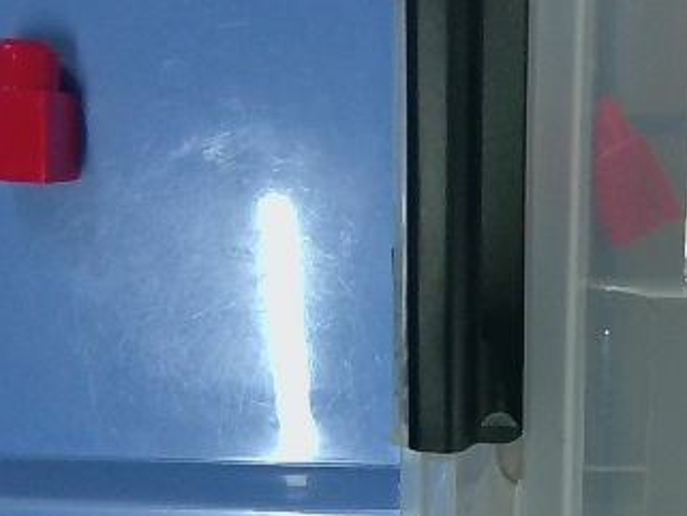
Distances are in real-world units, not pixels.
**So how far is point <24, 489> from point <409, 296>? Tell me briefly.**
roughly 0.266 metres

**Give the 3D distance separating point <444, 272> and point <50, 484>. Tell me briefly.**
roughly 0.271 metres

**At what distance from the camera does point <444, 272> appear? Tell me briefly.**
0.270 metres, roughly.

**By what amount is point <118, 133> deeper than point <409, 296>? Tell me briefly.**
0.177 metres behind.

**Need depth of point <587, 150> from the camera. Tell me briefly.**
Approximately 0.265 metres.

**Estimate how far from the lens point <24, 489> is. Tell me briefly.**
Roughly 0.464 metres.

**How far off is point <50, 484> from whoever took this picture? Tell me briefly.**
That's 0.465 metres.

